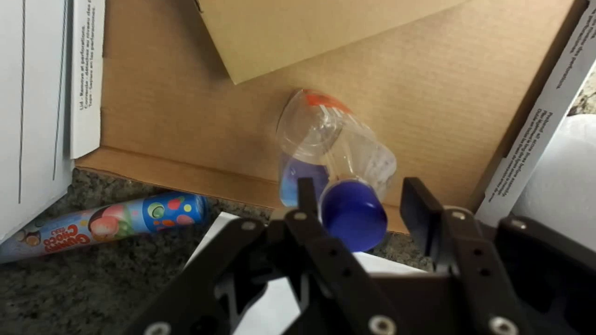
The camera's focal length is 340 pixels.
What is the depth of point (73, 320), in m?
0.33
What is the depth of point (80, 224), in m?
0.32
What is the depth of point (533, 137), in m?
0.33
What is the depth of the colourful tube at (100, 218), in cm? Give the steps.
Real size ≈ 3.3 cm
Edges: (98, 207), (105, 241)
Size in the image = √((105 − 98)² + (241 − 207)²) = 35 px
Depth = focal length × real size ÷ size in the image = 340 × 3.3 ÷ 35 = 32.1 cm
